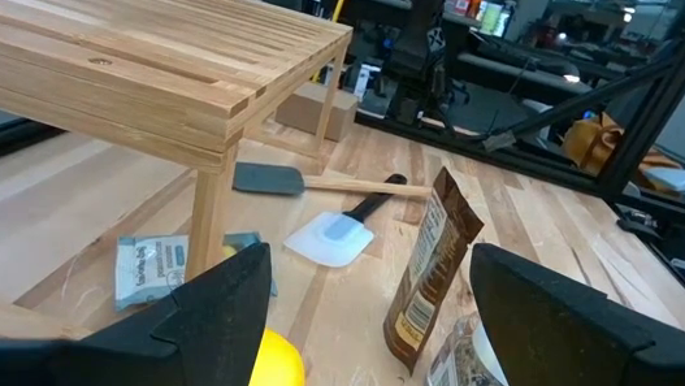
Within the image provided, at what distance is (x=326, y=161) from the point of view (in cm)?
54.8

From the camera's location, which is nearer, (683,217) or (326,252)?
(326,252)

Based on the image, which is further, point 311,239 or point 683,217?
point 683,217

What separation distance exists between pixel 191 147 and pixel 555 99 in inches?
43.63

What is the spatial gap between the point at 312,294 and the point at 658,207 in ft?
2.169

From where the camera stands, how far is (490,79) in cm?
108.4

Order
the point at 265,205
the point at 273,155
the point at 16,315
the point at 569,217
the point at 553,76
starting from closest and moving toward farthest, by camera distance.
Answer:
the point at 16,315, the point at 265,205, the point at 273,155, the point at 569,217, the point at 553,76

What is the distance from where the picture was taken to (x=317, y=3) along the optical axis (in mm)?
1100

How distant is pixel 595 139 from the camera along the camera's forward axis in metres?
1.502

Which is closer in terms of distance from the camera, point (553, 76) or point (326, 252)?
point (326, 252)

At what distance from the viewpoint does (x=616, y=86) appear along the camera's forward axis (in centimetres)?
67.1

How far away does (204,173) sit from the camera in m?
0.156

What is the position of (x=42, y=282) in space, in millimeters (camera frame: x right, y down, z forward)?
(-195, 58, 263)

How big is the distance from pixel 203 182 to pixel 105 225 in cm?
21.8

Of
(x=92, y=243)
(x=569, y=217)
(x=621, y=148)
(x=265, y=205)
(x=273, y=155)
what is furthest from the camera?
(x=621, y=148)

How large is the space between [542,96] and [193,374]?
116.6 centimetres

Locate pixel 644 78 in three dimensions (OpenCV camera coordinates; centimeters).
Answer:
(45.8, -17.4, 65.6)

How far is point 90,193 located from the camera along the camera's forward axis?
1.173ft

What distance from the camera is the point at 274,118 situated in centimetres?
62.5

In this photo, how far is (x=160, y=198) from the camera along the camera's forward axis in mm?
377

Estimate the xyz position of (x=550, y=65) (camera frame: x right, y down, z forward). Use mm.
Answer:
(558, -343, 1152)

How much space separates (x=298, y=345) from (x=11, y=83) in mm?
214

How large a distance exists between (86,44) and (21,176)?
264mm
